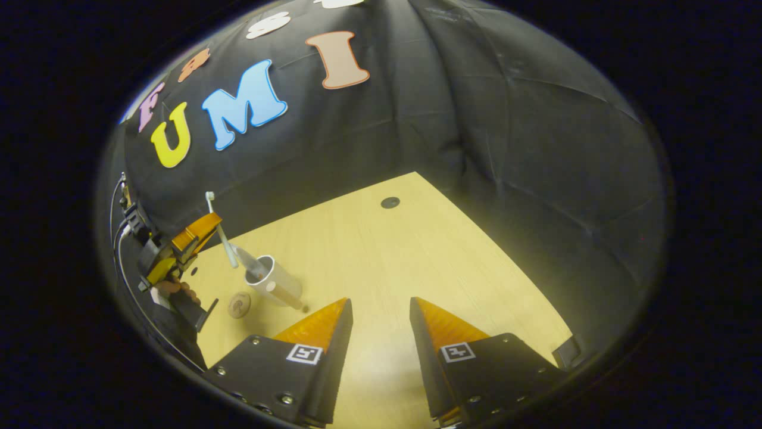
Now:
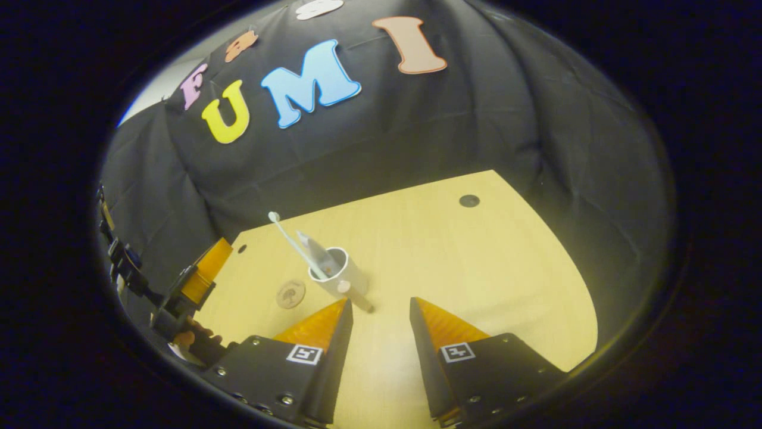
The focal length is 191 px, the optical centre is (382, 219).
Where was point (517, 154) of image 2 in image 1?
[439, 154]
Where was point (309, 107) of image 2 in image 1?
[242, 128]
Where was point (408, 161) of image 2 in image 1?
[333, 173]
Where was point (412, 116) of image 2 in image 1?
[335, 129]
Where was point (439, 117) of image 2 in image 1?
[360, 127]
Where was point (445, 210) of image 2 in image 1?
[369, 214]
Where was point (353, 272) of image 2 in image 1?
[284, 278]
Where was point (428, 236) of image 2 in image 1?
[352, 240]
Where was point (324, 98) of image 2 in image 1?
[255, 119]
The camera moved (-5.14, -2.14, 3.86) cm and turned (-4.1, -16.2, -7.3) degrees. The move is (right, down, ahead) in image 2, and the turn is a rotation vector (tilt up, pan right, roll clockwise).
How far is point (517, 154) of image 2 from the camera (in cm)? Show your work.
In image 1: (439, 154)
Lens distortion: too large to triangulate
Estimated depth ~ 57.5 cm
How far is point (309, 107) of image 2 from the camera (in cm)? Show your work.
In image 1: (242, 128)
Lens distortion: too large to triangulate
Estimated depth ~ 53.3 cm
